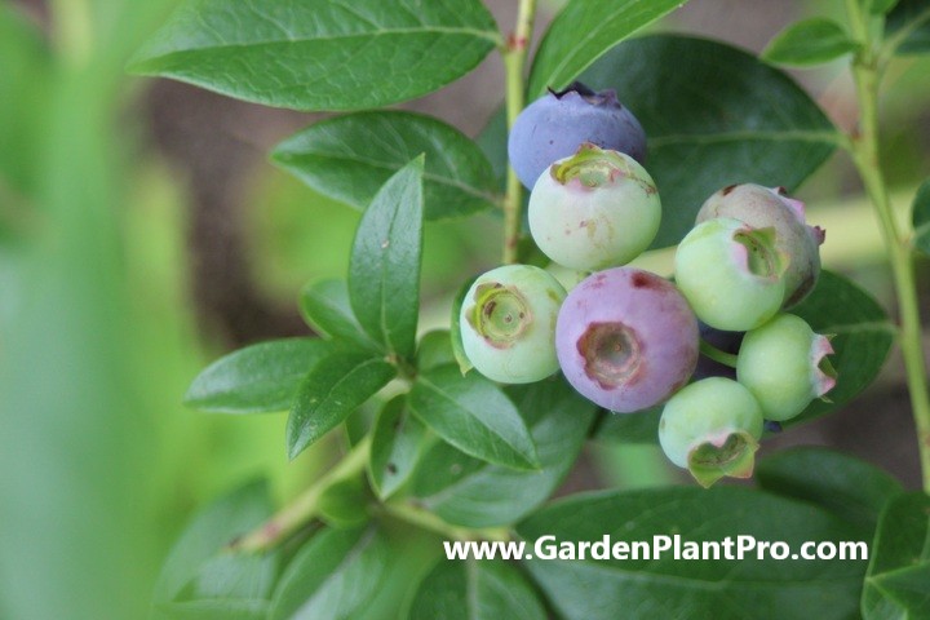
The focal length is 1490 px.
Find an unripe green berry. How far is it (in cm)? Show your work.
Pixel: (594, 209)
Endpoints: (530, 221), (658, 198)
Apparent span = √((658 − 530)² + (221 − 198)²) = 130 px
Physical span ≈ 1.2 cm
Depth = focal length × physical span ÷ apparent span = 1490 × 1.2 ÷ 130 = 13.8 cm
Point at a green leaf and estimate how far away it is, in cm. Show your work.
Pixel: (712, 120)
Endpoints: (590, 69), (818, 167)
Apparent span = √((818 − 590)² + (167 − 69)²) = 248 px
Physical span ≈ 3.0 cm
Depth = focal length × physical span ÷ apparent span = 1490 × 3.0 ÷ 248 = 18.0 cm
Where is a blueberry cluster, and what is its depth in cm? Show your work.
Pixel: (649, 309)
Endpoints: (509, 154), (796, 413)
Apparent span = √((796 − 509)² + (413 − 154)²) = 387 px
Physical span ≈ 3.5 cm
Depth = focal length × physical span ÷ apparent span = 1490 × 3.5 ÷ 387 = 13.5 cm
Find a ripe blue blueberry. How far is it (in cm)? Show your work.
Pixel: (627, 339)
Endpoints: (578, 286), (673, 392)
Apparent span = √((673 − 578)² + (392 − 286)²) = 142 px
Physical span ≈ 1.3 cm
Depth = focal length × physical span ÷ apparent span = 1490 × 1.3 ÷ 142 = 13.6 cm
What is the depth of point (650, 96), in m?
0.178
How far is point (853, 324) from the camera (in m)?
0.181
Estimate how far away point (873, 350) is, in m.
0.181
